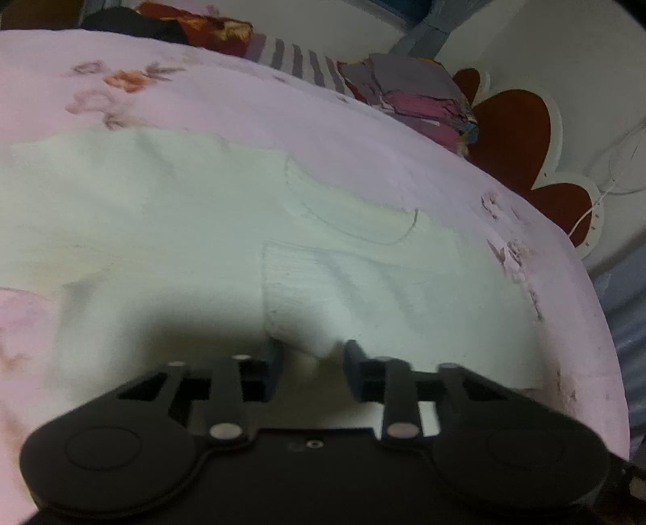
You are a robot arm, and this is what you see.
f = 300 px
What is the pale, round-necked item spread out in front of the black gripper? A long-sleeved top
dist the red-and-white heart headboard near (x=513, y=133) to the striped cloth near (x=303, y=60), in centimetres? The distance is about 112.8 centimeters.
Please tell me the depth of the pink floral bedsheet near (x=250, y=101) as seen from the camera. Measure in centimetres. I'd say 28.4 centimeters.
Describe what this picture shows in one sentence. A black two-fingered gripper is held over a pale top with a sleeve folded across it on a pink floral bedsheet, with piles of folded cloth and a reddish-brown, white-edged headboard behind.
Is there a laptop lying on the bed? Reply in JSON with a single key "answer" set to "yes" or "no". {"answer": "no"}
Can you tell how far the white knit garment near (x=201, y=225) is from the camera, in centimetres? The depth is 18.2 centimeters.
